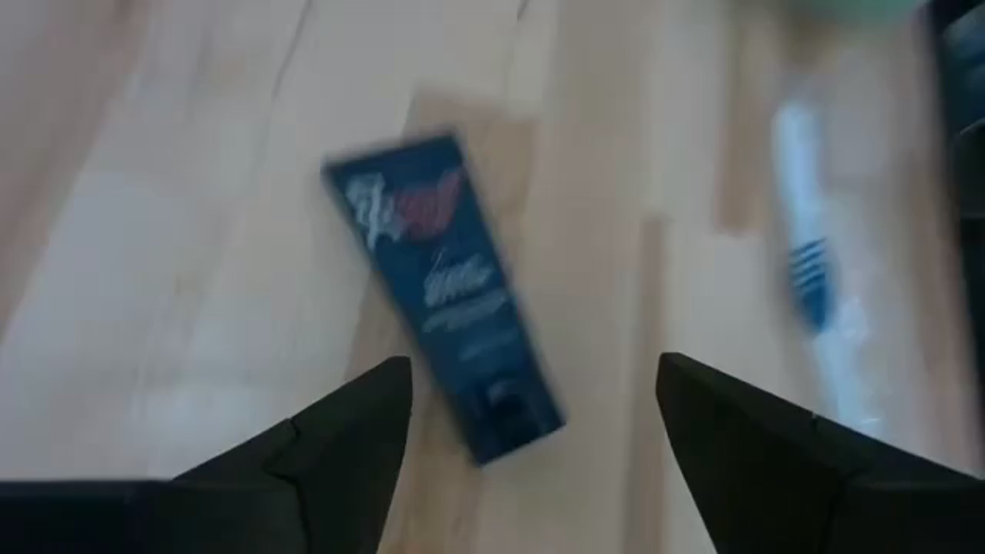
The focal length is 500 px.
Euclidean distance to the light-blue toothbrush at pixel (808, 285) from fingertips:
150 mm
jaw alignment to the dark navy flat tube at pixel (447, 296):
Left by 24 mm and up by 2 mm
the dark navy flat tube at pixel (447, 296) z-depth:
146 mm
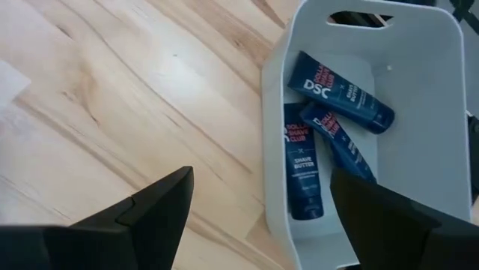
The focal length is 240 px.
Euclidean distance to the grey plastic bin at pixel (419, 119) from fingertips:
178 mm
